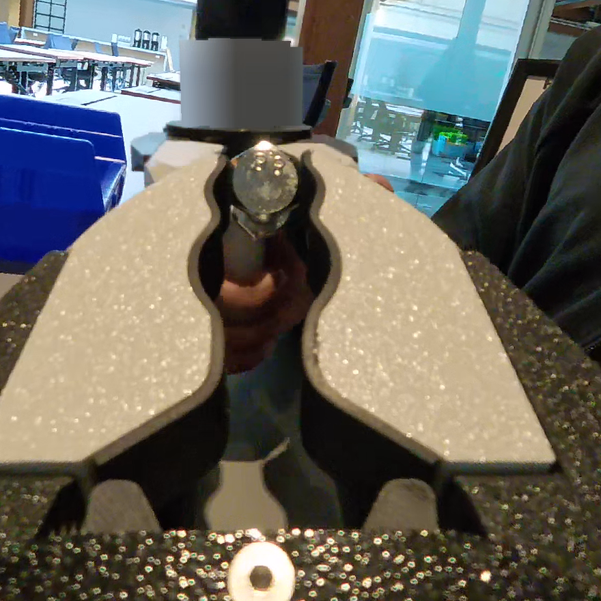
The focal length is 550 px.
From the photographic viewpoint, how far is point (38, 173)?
0.373 m

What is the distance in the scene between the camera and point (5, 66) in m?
4.381

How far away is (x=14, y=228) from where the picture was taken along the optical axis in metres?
0.393

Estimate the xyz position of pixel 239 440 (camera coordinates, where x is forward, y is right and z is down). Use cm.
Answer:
(27.9, -3.1, 6.3)

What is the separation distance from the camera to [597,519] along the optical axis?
6.6cm

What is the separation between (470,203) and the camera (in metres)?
0.437

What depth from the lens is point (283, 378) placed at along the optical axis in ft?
1.107

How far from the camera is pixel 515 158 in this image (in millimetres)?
411

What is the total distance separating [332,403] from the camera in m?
0.074

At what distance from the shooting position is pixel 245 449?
27.3 cm
